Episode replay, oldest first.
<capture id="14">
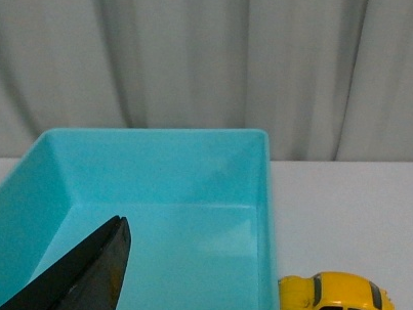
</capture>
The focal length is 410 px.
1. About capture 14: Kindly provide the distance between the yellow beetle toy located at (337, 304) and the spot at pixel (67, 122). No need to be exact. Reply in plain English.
The distance from the yellow beetle toy located at (337, 304) to the spot at pixel (67, 122) is 0.41 m.
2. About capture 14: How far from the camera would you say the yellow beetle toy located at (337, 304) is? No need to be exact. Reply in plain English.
The yellow beetle toy located at (337, 304) has a depth from the camera of 0.33 m.
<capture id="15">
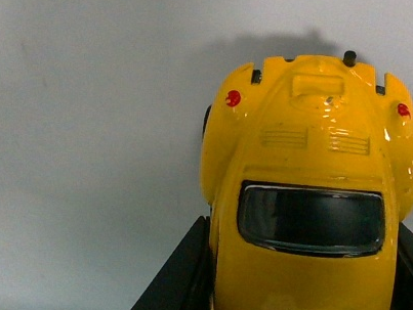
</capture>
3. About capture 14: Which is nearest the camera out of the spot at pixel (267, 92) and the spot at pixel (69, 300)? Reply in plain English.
In the comparison between the spot at pixel (267, 92) and the spot at pixel (69, 300), the closer to the camera is the spot at pixel (69, 300).
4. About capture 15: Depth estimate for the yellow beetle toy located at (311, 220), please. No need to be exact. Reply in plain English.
The depth of the yellow beetle toy located at (311, 220) is 0.07 m.
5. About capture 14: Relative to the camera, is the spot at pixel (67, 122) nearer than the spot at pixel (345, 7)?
No.
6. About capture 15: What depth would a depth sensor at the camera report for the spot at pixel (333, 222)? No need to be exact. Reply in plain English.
Seen from the camera, the spot at pixel (333, 222) lies at a depth of 0.07 m.
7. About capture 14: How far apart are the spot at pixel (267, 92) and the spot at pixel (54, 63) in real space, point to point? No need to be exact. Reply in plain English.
The spot at pixel (54, 63) lies at a distance from the spot at pixel (267, 92) of about 0.26 m.
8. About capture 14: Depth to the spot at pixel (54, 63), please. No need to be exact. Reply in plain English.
Seen from the camera, the spot at pixel (54, 63) lies at a depth of 0.50 m.
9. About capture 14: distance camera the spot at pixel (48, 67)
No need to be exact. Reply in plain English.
The spot at pixel (48, 67) sits 0.52 m from the camera.
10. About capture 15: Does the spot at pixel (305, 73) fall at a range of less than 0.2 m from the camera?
Yes.
